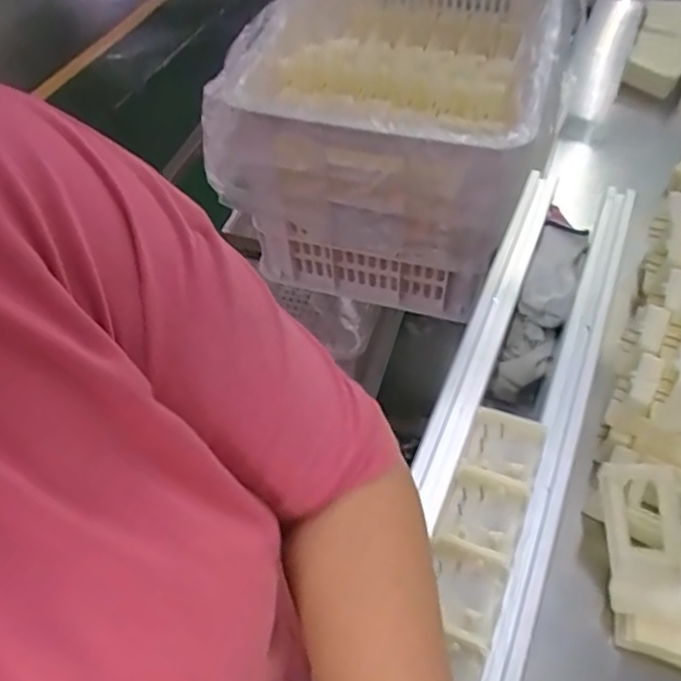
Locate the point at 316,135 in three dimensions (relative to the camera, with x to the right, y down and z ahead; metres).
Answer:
(-0.027, -0.231, 0.667)

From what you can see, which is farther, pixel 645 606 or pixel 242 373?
pixel 645 606

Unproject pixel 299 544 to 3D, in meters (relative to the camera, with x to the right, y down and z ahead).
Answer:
(-0.020, 0.099, 0.294)

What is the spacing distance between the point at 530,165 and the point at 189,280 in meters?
0.490

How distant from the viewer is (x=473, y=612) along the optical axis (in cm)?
35.6

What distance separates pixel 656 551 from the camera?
472 mm

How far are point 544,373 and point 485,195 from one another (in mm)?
226

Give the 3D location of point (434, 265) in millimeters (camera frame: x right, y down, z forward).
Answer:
(124, -99, 785)

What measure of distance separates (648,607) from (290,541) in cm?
30.3

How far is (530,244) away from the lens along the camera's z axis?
68.5cm

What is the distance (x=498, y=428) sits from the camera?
429 millimetres

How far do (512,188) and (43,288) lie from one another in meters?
0.564

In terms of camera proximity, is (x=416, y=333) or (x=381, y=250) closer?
(x=381, y=250)

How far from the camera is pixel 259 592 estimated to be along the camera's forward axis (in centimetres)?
26.5

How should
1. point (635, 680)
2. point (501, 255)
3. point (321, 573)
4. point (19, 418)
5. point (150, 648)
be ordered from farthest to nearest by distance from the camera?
1. point (501, 255)
2. point (635, 680)
3. point (321, 573)
4. point (150, 648)
5. point (19, 418)

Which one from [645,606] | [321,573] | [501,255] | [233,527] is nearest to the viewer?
[233,527]

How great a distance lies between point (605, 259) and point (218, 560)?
20.44 inches

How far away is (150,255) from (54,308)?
0.042m

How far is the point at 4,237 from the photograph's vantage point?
17.6cm

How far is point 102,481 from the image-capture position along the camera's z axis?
19.9 cm

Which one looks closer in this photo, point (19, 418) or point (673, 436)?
point (19, 418)

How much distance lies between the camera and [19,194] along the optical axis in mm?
181

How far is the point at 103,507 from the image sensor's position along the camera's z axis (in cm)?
19.9
